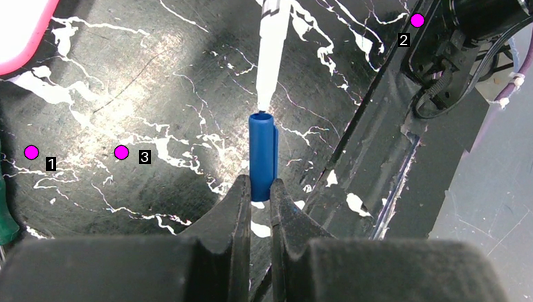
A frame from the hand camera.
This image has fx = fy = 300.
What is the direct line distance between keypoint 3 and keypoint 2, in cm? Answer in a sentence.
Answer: I get 28.5 cm.
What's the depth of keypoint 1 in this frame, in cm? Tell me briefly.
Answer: Maybe 16.3 cm.
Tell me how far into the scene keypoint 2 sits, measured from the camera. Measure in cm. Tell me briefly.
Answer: Roughly 28.5 cm from the viewpoint.
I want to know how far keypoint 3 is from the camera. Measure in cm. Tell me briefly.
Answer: About 18.1 cm from the camera.
